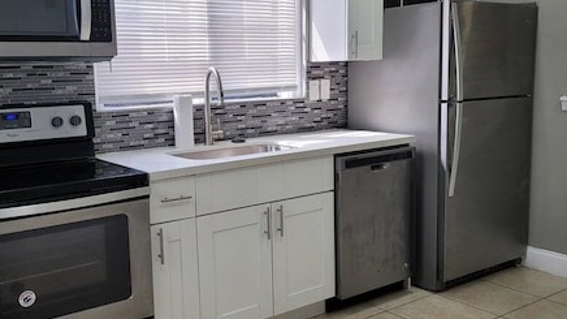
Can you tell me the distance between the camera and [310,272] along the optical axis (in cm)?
298

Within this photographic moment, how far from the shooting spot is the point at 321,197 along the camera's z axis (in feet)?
9.78

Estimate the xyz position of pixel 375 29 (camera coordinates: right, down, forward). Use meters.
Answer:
(0.52, -0.74, 3.39)

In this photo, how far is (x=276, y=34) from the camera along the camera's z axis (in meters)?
3.53

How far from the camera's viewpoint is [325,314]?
3.14 meters

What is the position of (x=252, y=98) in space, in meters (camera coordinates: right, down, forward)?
(-0.18, -0.36, 3.46)

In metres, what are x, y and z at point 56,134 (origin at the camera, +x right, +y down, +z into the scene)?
(-1.01, -0.11, 2.54)

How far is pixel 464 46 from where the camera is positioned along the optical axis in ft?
10.7

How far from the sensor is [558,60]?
3593 mm

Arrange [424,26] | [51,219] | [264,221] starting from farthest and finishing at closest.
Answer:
1. [424,26]
2. [264,221]
3. [51,219]

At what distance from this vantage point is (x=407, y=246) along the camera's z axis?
11.2 feet

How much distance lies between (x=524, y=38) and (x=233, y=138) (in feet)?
6.03

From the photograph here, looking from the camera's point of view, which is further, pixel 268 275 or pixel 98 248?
pixel 268 275

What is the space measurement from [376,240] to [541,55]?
1.56 m

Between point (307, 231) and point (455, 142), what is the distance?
1015 millimetres

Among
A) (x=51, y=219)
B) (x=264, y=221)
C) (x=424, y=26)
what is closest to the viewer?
(x=51, y=219)

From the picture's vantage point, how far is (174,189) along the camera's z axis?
2.42 metres

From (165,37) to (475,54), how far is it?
5.60 ft

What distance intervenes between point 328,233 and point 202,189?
816mm

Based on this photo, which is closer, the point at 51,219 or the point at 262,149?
the point at 51,219

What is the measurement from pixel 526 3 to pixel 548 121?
0.73 m

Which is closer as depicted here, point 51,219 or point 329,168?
point 51,219

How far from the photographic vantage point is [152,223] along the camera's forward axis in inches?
93.1
